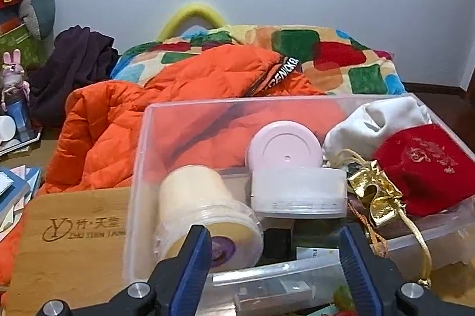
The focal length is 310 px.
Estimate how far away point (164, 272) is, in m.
0.084
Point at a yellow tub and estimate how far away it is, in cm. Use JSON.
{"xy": [202, 211], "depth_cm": 15.7}
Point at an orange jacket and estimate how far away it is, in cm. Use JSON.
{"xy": [113, 132], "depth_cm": 34.1}
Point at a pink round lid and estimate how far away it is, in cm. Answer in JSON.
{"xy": [284, 144], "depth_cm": 23.5}
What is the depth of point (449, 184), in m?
0.157
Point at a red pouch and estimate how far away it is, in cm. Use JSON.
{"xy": [431, 166], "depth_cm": 17.0}
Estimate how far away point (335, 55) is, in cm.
85.1
